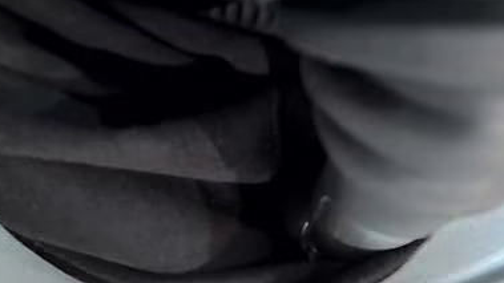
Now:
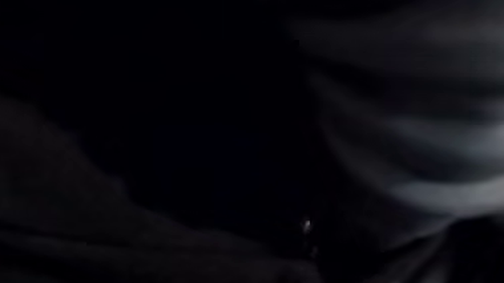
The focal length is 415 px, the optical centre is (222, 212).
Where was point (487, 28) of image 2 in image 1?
on the gripper
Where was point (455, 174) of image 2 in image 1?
on the gripper
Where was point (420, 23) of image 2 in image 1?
on the gripper
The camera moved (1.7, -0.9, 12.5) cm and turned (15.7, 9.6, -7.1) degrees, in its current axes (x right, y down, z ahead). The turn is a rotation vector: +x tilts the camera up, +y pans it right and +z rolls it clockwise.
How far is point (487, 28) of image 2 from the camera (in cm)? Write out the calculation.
In image 1: it moves with the camera, so can't triangulate
Depth by eye ≈ 4.6 cm
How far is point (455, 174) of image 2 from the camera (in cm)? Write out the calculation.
In image 1: it moves with the camera, so can't triangulate
Depth by eye ≈ 6.9 cm
